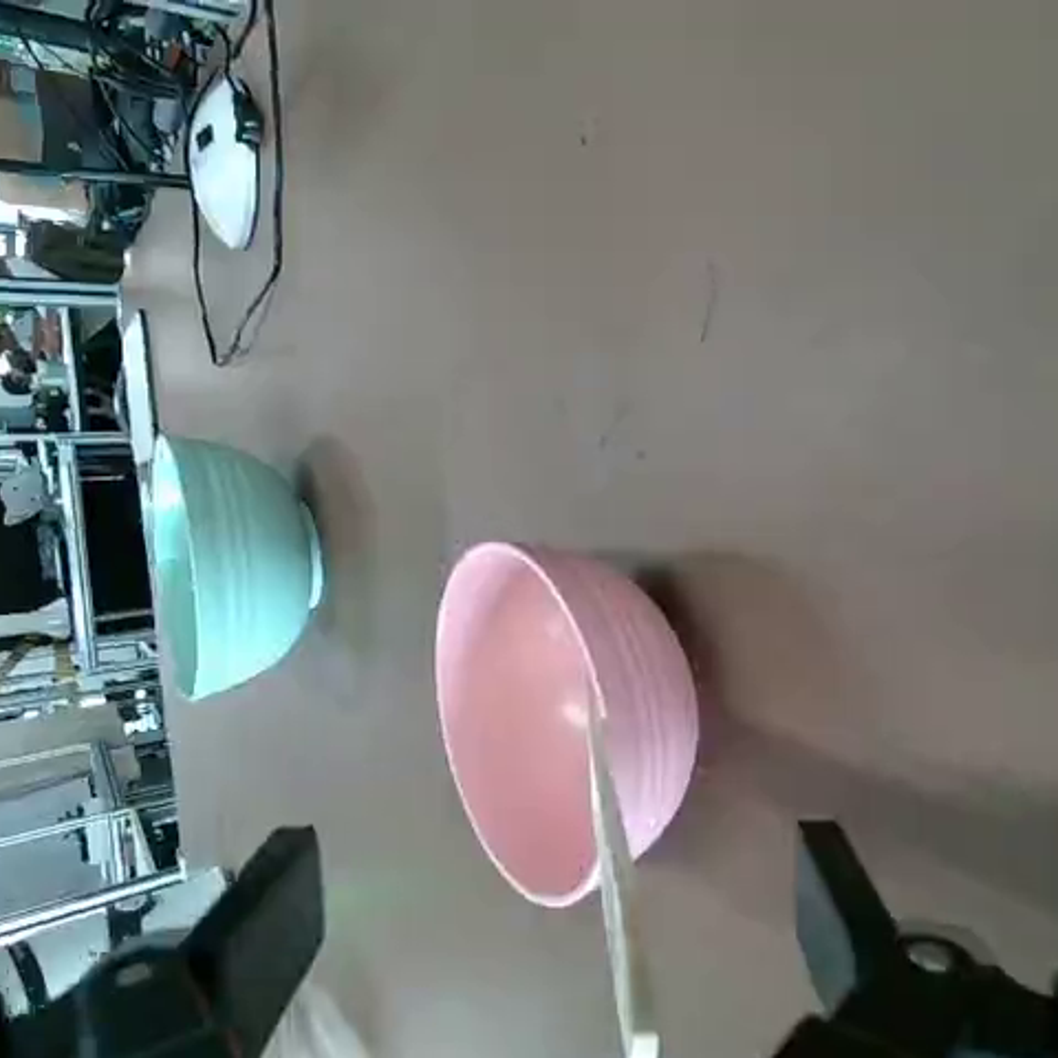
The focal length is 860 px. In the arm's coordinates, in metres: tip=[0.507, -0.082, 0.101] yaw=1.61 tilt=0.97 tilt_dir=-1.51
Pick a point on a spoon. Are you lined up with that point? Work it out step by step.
Spoon: at (609, 840)
Where the gripper would land if lowered straight down: (927, 714)
Gap right in the picture ≈ -0.022 m
Gap up in the picture ≈ -0.018 m
Picture right, in the arm's axes = (cos(yaw), sin(yaw)) = (cos(1.61), sin(1.61)) = (-0.039, 0.999)
Picture up, in the arm's axes = (-sin(yaw), cos(yaw)) = (-0.999, -0.039)
Move = gap right · picture right + gap up · picture up = -0.022 · (-0.039, 0.999) + (-0.018) · (-0.999, -0.039) = (0.019, -0.021) m
Target = tip + move = (0.507, -0.082) + (0.019, -0.021) = (0.526, -0.103) m
Length of the move = √(0.019² + (-0.021)²) = 0.028 m
Lined up (within 0.02 m)? 0.028 ≥ 0.02, so no
